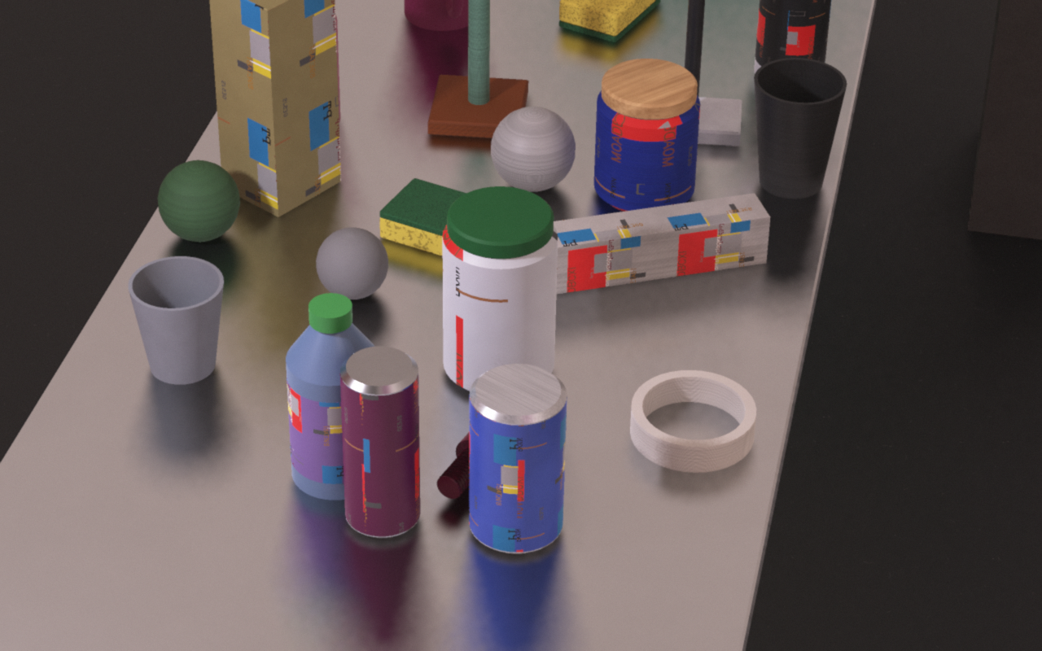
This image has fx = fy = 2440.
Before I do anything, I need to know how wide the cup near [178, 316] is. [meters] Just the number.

0.06

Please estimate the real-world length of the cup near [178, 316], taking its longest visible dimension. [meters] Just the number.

0.10

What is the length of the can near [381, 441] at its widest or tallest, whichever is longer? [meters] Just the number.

0.14

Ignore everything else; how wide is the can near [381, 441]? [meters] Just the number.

0.05

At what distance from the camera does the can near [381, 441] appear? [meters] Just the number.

1.65

